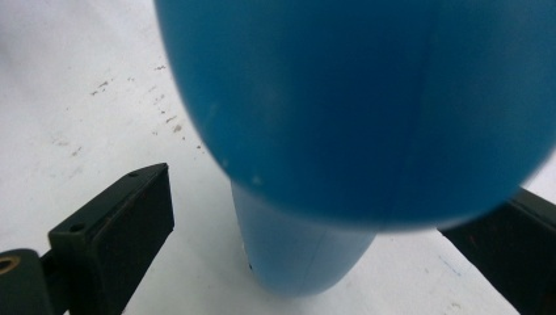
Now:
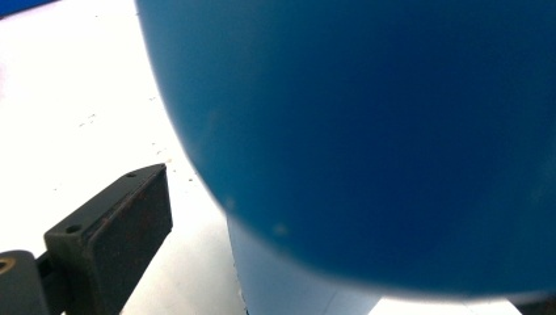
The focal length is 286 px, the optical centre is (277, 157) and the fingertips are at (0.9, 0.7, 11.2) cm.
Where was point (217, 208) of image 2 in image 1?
[217, 168]
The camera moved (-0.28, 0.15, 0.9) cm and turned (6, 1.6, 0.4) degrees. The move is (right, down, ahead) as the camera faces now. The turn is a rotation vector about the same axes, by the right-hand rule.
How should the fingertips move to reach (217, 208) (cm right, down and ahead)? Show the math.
Same point in image 1: (217, 168)
Lens distortion: small
With the camera's turn undone = (217, 168) rotated by (-6, -1.6, -0.4) degrees = (208, 199)
Shift in x = 208 - 217 = -9 px, too small to triangulate
Estimated depth: about 17.3 cm
Right of the camera = (x - centre x) * depth / focal length = (217 - 277) * 17.3 / 286 = -3.6 cm
Down from the camera = (y - centre y) * depth / focal length = (208 - 157) * 17.3 / 286 = 3.1 cm
Offset = (right, down, depth) - fingertips = (-3.6, 3.1, 17.3) - (0.9, 0.7, 11.2) = (-4.5, 2.4, 6.1) cm
Is that point where the fingertips would close? no
